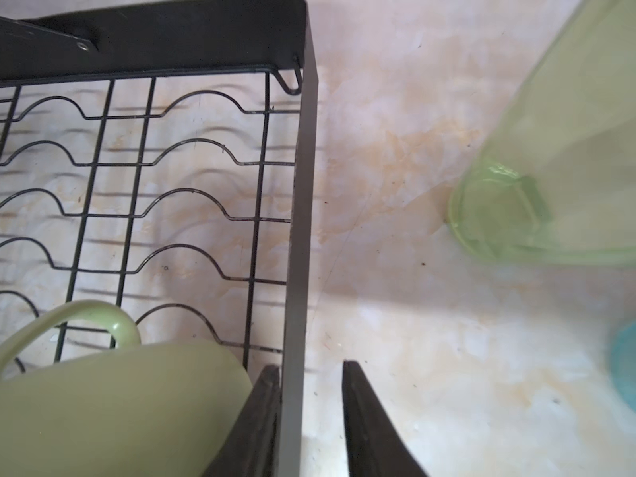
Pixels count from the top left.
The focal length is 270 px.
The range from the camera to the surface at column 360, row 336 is 17.8 cm.
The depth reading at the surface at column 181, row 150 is 19.1 cm.
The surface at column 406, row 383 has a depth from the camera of 17.1 cm.
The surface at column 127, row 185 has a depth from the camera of 18.8 cm.
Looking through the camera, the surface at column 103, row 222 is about 18.6 cm away.
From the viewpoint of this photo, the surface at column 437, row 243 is 18.3 cm away.
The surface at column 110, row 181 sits 19.0 cm from the camera.
